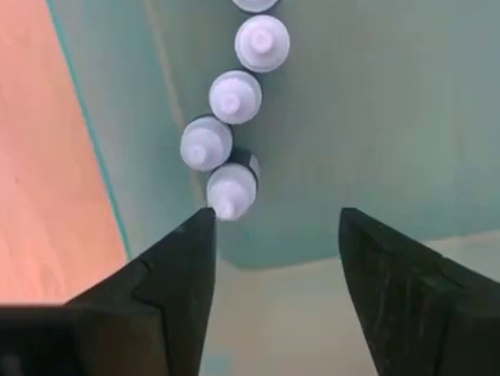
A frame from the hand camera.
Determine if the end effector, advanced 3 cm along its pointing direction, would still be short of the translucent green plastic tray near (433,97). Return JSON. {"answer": true}
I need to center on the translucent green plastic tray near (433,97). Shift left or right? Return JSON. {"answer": "right"}
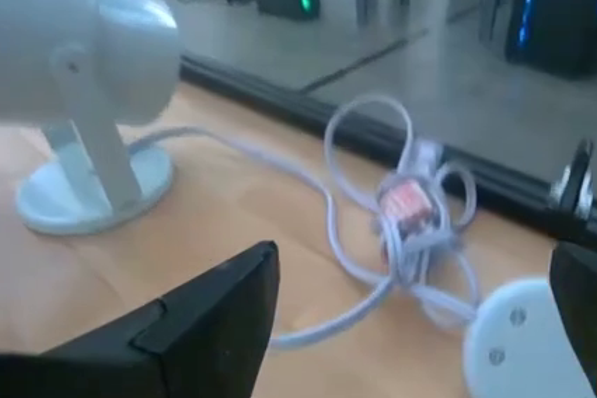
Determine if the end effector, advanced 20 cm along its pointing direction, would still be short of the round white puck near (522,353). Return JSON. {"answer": false}
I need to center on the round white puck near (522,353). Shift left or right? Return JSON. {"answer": "right"}
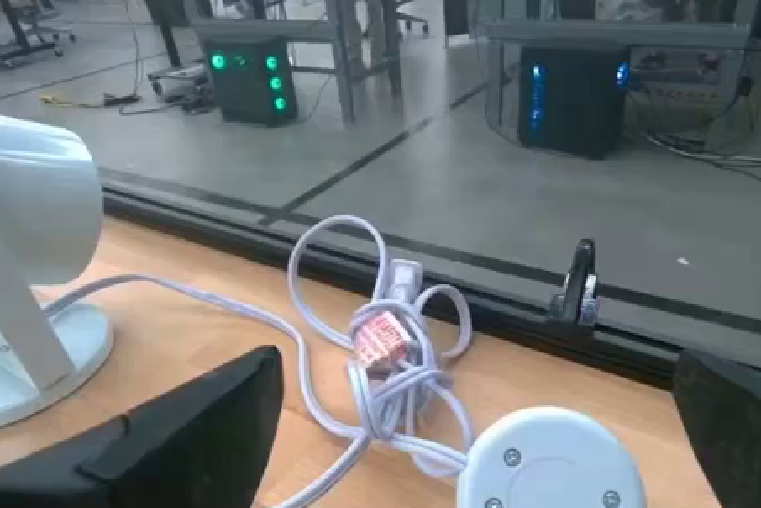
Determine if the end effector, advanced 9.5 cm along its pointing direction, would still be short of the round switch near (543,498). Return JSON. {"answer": false}
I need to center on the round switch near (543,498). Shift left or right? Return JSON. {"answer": "right"}
